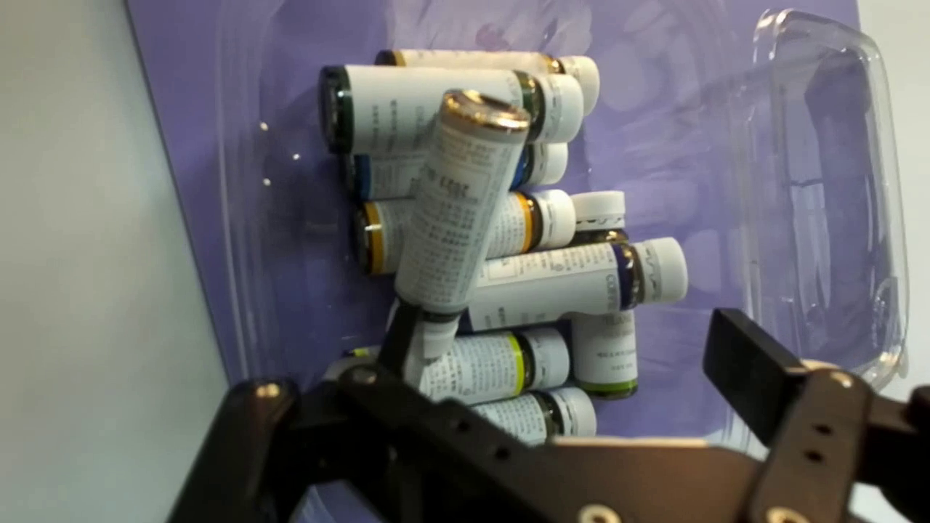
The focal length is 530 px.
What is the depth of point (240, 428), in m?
0.096
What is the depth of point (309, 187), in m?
0.178
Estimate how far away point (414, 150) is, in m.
0.151
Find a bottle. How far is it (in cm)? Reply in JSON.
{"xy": [379, 100], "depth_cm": 14.0}
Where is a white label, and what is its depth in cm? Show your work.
Location: (538, 285)
Edge pixels: (537, 252), (547, 321)
Apparent size = sqrt((547 - 537)**2 + (321 - 252)**2) = 70 px
Actual size ~ 2.3 cm
Distance from the camera = focal length * actual size / apparent size = 530 * 2.3 / 70 = 17.4 cm
